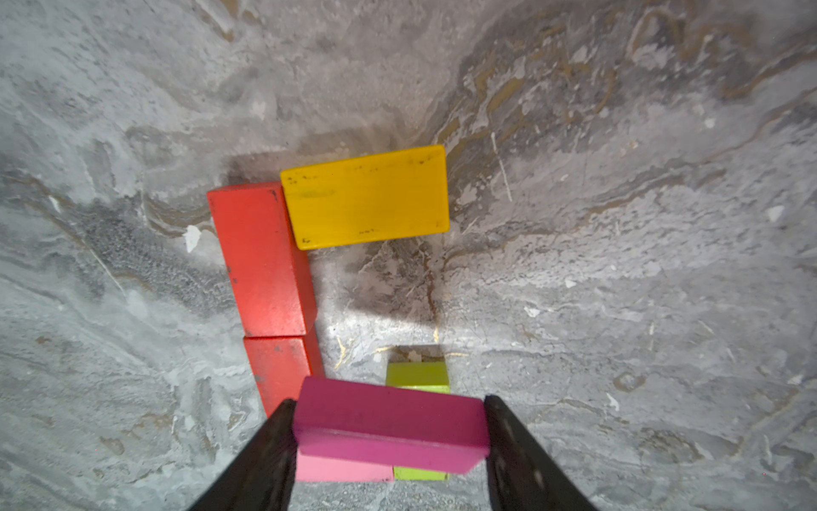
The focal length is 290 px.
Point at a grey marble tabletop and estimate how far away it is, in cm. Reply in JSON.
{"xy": [618, 266], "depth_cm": 12.2}
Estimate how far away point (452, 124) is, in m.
0.107
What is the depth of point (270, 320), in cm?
12.3
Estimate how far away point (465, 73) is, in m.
0.102
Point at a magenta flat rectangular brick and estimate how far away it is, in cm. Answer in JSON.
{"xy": [388, 424], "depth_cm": 8.3}
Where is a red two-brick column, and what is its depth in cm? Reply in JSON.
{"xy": [264, 287], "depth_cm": 11.8}
